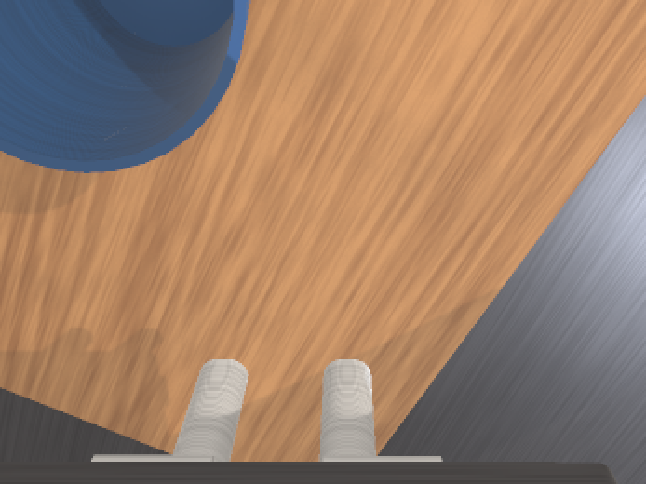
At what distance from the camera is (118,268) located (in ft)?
0.943

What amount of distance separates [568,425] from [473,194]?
13.4 centimetres

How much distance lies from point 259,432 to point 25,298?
0.414 feet

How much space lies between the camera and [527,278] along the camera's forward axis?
278 mm

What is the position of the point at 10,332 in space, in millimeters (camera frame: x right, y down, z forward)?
(-145, 42, 305)

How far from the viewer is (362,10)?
0.776 ft

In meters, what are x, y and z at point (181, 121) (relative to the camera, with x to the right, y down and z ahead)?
(-0.035, -0.029, 0.165)

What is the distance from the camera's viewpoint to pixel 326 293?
28.6 cm

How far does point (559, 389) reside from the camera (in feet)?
0.992

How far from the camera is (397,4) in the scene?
23.5cm

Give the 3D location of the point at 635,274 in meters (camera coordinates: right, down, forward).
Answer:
(0.134, 0.014, 0.274)

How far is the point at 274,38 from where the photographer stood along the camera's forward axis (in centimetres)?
24.3

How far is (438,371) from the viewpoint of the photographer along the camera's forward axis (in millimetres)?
300

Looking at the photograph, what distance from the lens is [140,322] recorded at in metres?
0.299
